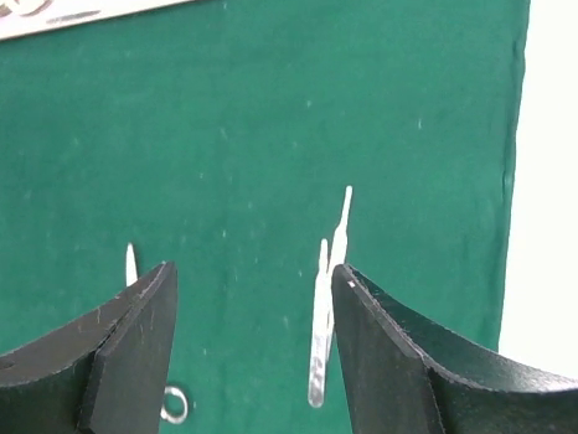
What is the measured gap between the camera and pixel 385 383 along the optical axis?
9.1 cm

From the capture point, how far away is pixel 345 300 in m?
0.129

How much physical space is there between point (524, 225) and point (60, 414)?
0.321m

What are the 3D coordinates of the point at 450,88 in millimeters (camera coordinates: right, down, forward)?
(101, -81, 312)

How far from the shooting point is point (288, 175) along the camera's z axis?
33.1cm

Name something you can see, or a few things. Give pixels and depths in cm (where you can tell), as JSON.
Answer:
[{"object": "scissor ring", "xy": [174, 403]}, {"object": "cloth", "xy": [225, 110], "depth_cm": 32.6}, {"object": "tweezers", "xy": [328, 296]}]

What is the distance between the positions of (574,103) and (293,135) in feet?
0.572

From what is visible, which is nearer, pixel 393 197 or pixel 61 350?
pixel 61 350

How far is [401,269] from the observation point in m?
0.337

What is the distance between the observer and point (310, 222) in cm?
33.5

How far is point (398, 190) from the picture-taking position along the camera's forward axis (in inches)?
12.86

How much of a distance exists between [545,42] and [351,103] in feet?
0.394

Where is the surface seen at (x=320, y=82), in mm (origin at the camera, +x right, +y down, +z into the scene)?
(20, -87, 318)

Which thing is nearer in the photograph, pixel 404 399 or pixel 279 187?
pixel 404 399

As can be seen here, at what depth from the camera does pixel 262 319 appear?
35.2 cm

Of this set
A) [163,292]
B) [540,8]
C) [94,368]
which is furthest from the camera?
[540,8]

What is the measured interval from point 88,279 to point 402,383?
0.325 metres

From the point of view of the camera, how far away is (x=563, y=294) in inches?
13.08
